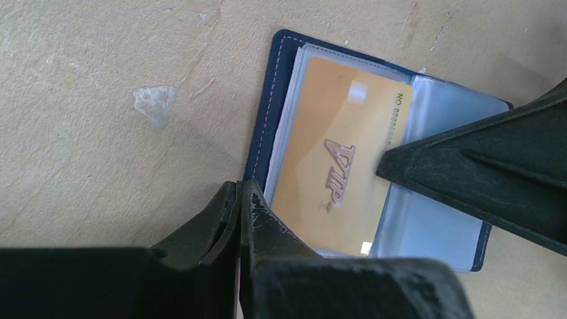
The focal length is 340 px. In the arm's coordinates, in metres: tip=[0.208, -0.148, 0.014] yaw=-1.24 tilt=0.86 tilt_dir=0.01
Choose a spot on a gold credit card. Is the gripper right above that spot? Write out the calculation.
Gold credit card: at (350, 118)
Spot straight below the gripper: (238, 186)
Offset right in the image ~ 0.052 m
Offset up in the image ~ 0.031 m
Image right, in the arm's axes = (cos(yaw), sin(yaw)) = (cos(-1.24), sin(-1.24)) = (0.325, -0.946)
Image up, in the arm's axes = (-sin(yaw), cos(yaw)) = (0.946, 0.325)
Move = offset right * image right + offset up * image up = 0.052 * (0.325, -0.946) + 0.031 * (0.946, 0.325) = (0.046, -0.039) m
Target = tip + move = (0.208, -0.148) + (0.046, -0.039) = (0.254, -0.187) m
Length of the move = sqrt(0.046**2 + (-0.039)**2) = 0.060 m
Lined up (within 0.02 m)? 0.060 >= 0.02, so no
